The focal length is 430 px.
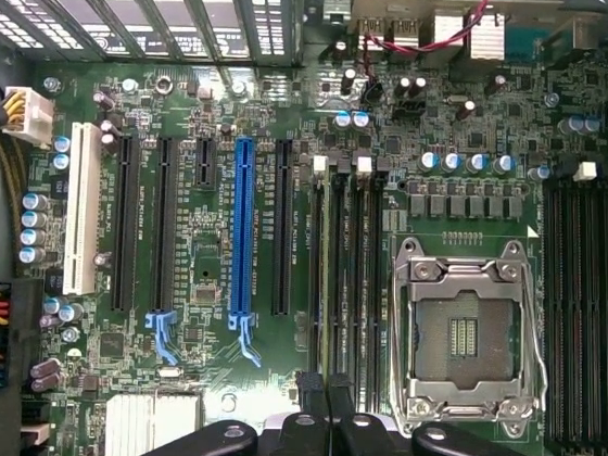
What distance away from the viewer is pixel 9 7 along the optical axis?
7.03 inches

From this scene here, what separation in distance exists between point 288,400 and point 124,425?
81 mm

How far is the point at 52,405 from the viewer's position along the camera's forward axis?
8.53 inches

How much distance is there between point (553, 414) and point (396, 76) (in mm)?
195

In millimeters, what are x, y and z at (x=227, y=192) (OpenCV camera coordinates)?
(-40, -19, 226)

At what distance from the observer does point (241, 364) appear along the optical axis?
22.0 centimetres

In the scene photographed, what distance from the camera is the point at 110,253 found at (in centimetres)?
21.9

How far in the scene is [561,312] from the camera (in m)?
0.224

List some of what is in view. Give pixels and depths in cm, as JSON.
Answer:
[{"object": "green board", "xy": [283, 104], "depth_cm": 22.9}, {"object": "square chip socket", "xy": [461, 337], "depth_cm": 22.1}]

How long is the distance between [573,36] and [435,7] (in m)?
0.072

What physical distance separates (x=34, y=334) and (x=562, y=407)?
0.889ft

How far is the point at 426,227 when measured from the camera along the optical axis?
0.742ft

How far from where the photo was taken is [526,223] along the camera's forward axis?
228 mm

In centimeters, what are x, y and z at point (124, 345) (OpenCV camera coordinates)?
(-9.3, 6.1, 22.0)

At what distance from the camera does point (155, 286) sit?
0.220 m
